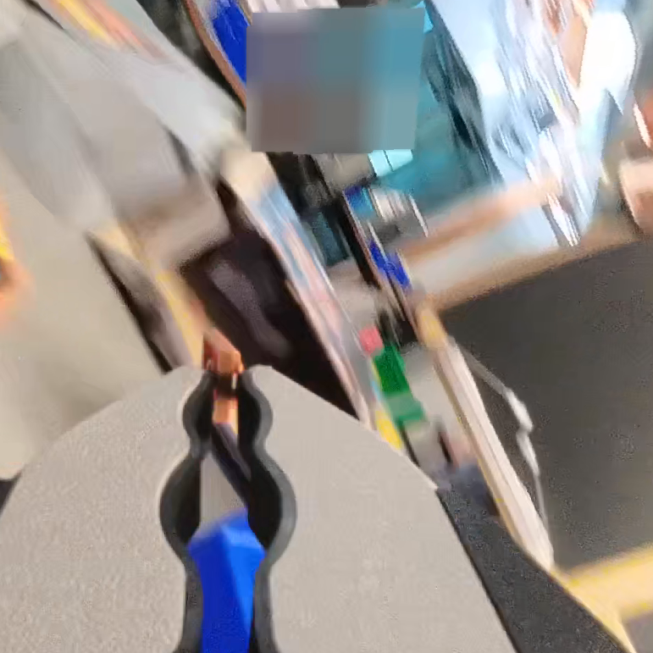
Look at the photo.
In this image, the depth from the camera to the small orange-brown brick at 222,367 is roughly 131 mm.
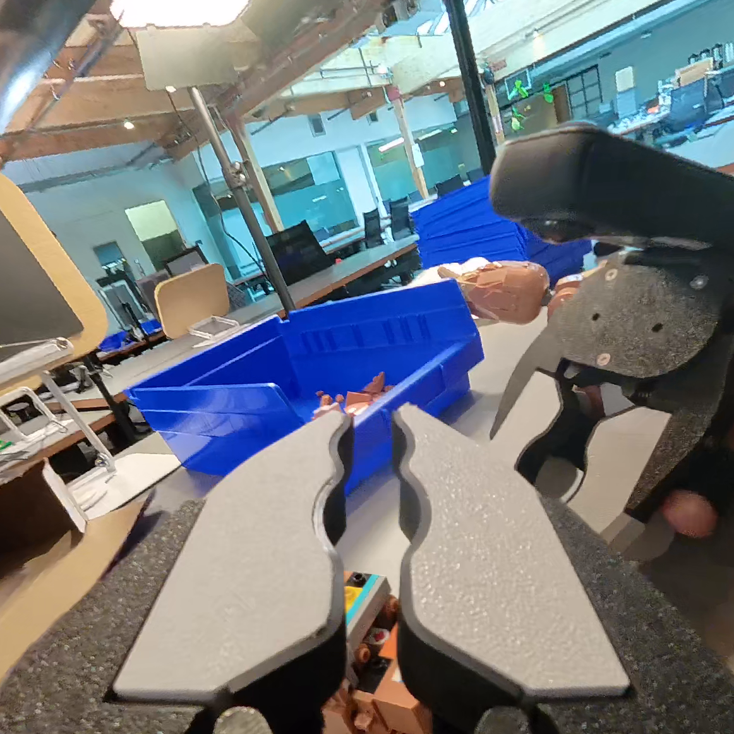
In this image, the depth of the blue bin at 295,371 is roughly 663 mm.
